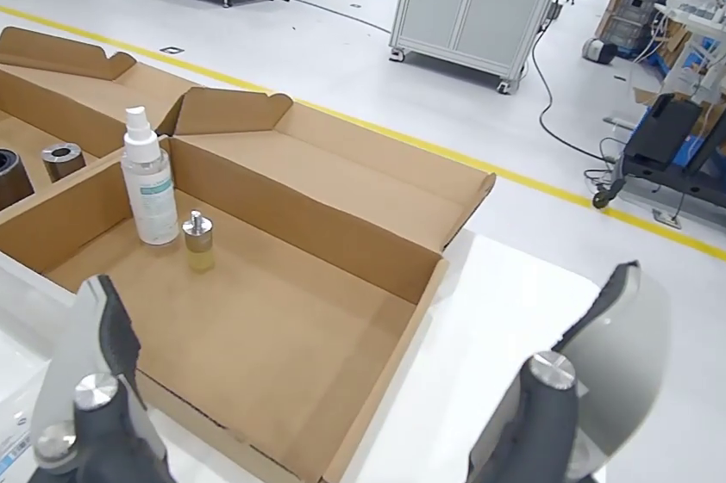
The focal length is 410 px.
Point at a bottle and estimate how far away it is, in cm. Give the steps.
Pixel: (147, 175)
Endpoints: (125, 179), (170, 172)
Apparent size = sqrt((170 - 125)^2 + (179 - 172)^2) = 46 px
True size ≈ 3.9 cm
Depth = focal length * true size / apparent size = 410 * 3.9 / 46 = 34.8 cm
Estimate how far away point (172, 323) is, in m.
0.360
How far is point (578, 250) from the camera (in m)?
1.575
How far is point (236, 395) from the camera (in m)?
0.322
